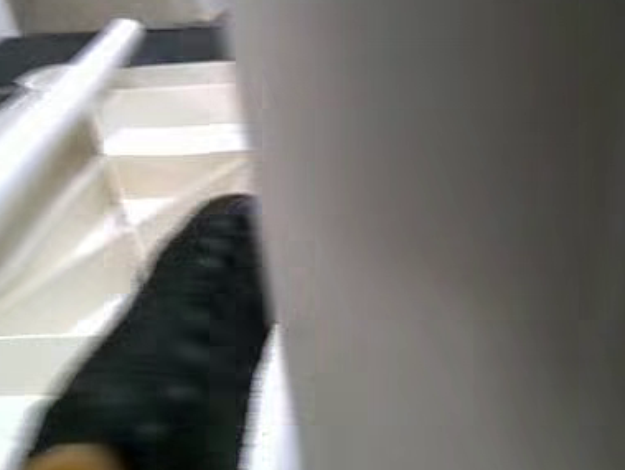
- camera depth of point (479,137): 4.9 centimeters
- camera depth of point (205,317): 7.6 centimeters
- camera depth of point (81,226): 41.6 centimeters
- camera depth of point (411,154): 5.2 centimeters
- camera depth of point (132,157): 47.6 centimeters
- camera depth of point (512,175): 5.0 centimeters
